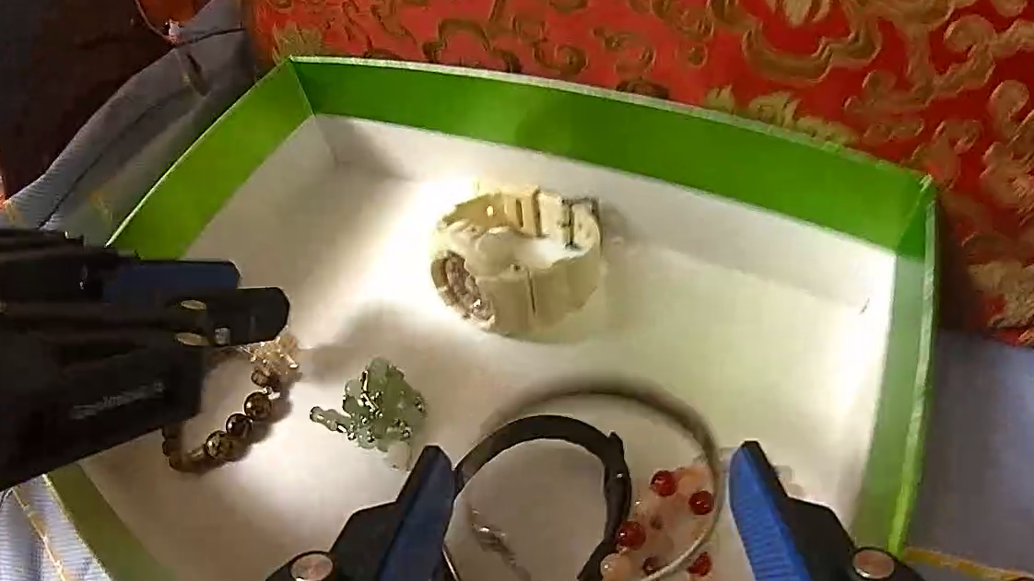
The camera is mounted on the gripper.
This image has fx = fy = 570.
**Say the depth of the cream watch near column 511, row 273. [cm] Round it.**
That's 18 cm.

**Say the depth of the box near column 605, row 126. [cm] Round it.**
That's 19 cm.

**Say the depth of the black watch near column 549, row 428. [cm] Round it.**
That's 17 cm.

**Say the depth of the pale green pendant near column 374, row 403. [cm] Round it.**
That's 19 cm.

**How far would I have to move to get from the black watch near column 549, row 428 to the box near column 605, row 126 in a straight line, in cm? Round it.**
10 cm

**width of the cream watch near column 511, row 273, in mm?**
The cream watch near column 511, row 273: about 62 mm.

